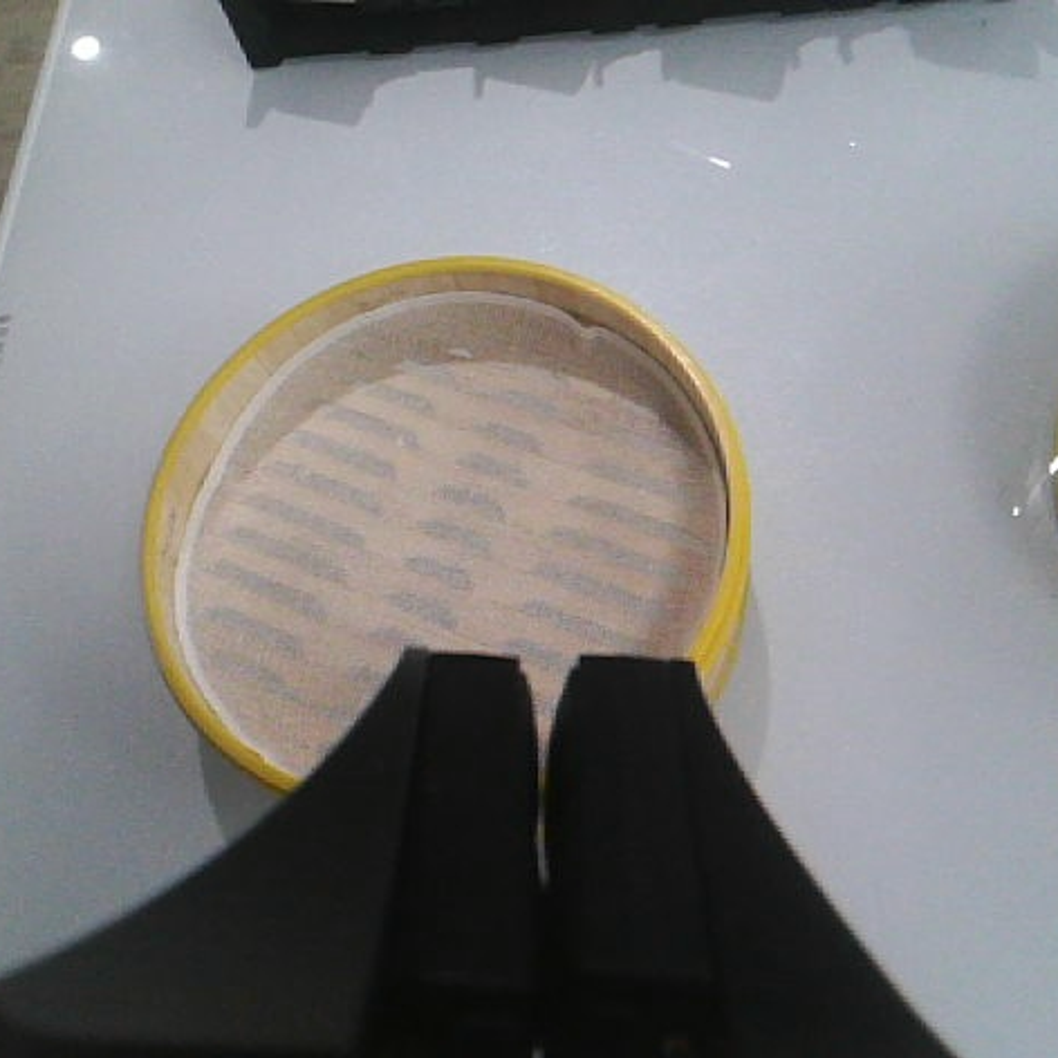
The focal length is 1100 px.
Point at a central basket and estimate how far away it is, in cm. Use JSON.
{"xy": [462, 453], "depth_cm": 45.5}
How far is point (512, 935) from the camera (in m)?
0.07
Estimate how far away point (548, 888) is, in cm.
8.5
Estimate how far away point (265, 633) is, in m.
0.43
